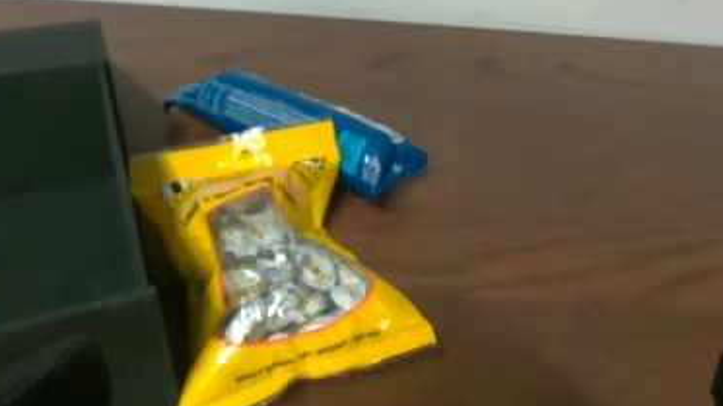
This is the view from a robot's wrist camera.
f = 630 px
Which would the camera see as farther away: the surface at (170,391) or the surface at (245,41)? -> The surface at (245,41)
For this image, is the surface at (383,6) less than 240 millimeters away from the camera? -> No
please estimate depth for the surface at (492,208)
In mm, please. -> 386 millimeters
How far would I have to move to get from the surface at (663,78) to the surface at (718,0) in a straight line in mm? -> 113 millimeters
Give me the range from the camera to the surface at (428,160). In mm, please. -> 392 millimeters
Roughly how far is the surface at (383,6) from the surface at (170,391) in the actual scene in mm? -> 437 millimeters
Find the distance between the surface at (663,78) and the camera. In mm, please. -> 533 millimeters
